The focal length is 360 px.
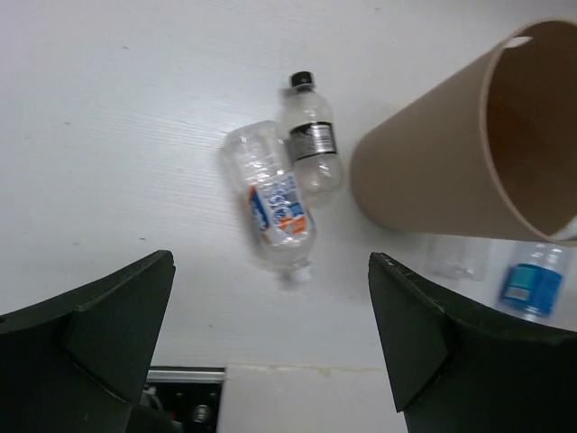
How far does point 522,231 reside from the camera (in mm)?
277

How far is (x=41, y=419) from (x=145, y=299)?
5.1cm

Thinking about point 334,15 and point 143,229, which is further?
point 334,15

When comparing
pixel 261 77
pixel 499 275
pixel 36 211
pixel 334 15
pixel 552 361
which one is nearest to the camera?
pixel 552 361

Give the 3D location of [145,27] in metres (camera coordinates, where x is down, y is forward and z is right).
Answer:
(-0.237, 0.431, -0.168)

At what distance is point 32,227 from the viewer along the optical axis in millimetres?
388

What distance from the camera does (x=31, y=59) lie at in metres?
0.40

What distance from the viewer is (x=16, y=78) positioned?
390 mm

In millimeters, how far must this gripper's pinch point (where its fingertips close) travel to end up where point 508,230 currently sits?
241

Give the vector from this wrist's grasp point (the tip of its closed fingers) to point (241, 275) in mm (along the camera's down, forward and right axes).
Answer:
(54, 303, -46)

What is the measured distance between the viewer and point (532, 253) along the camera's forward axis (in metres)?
0.60

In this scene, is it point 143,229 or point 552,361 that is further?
point 143,229

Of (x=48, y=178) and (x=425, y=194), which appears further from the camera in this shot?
(x=48, y=178)

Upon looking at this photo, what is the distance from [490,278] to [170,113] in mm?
544

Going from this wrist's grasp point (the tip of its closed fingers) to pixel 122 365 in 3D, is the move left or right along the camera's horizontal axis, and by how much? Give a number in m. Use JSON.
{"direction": "left", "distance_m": 0.042}

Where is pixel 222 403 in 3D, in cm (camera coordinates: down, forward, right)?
(22.7, 43.5, -7.4)

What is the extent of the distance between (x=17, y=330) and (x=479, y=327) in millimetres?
89

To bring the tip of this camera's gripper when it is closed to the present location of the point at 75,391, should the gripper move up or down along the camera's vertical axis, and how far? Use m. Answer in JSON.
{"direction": "down", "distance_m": 0.023}

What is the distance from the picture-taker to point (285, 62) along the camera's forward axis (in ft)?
1.58

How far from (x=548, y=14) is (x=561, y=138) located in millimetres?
427

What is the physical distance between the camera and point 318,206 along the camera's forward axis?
487 millimetres

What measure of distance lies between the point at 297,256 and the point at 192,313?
0.482ft

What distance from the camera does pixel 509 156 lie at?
0.42 metres

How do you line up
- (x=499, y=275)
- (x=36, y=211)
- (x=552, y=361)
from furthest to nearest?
(x=499, y=275) → (x=36, y=211) → (x=552, y=361)

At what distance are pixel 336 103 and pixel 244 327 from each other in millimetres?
332

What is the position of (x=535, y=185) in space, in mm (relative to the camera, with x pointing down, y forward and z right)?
(-38, 390, 282)

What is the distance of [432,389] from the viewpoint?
0.09 metres
